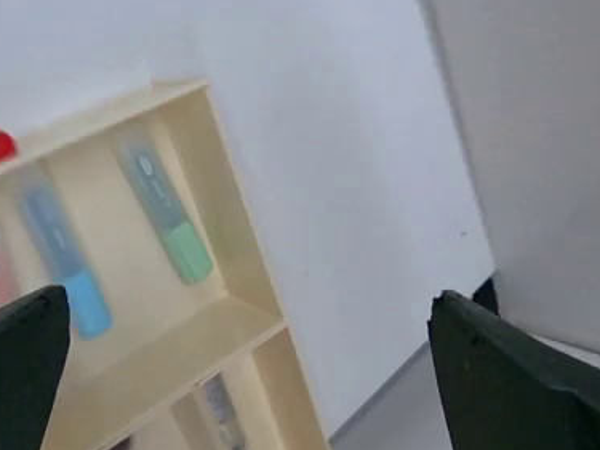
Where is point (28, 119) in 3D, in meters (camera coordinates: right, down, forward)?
(-0.153, -0.059, 0.344)

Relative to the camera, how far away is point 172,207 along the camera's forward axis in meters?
0.407

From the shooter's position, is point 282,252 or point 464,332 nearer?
point 464,332

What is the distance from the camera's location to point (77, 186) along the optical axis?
369mm

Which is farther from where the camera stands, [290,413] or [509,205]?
[509,205]

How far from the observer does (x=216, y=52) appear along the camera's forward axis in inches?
15.99

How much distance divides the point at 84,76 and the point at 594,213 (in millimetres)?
421

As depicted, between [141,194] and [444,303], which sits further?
[141,194]

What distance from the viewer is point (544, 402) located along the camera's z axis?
0.289 ft

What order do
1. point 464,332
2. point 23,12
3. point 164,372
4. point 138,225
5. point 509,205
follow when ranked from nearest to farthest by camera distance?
point 464,332 → point 23,12 → point 164,372 → point 138,225 → point 509,205

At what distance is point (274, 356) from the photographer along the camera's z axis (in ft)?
1.474

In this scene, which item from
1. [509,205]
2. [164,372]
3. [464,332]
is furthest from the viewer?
[509,205]

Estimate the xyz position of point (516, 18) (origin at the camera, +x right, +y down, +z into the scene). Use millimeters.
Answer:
(166, -159, 487)

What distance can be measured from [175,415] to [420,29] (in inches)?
13.91

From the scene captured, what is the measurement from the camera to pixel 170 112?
393 mm

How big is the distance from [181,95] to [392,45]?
0.693 feet

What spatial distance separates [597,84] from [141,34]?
327 millimetres

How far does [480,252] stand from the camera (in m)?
0.630

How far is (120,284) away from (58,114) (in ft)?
0.371

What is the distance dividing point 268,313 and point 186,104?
0.457ft

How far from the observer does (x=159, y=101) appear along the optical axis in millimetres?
352

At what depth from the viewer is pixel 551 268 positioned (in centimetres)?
61.0

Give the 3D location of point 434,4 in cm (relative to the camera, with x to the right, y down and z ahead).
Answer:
(10.9, -18.0, 51.4)
